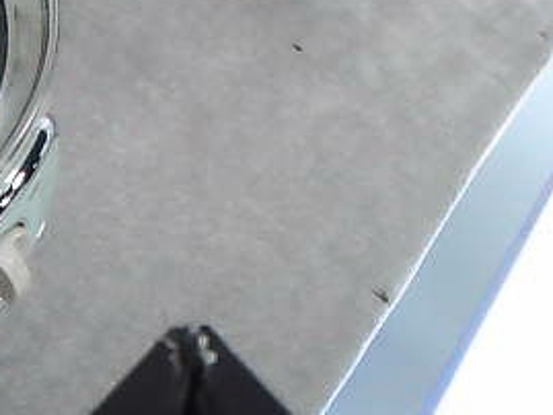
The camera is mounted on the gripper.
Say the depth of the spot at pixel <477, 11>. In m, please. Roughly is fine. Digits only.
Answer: 0.62
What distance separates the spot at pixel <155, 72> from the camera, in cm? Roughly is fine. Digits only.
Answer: 52
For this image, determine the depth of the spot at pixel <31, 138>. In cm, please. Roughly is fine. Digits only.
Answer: 34
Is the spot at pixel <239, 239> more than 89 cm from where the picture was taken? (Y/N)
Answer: N
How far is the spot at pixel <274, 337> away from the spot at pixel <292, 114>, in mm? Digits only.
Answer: 138
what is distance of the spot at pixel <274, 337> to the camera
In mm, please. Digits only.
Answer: 464
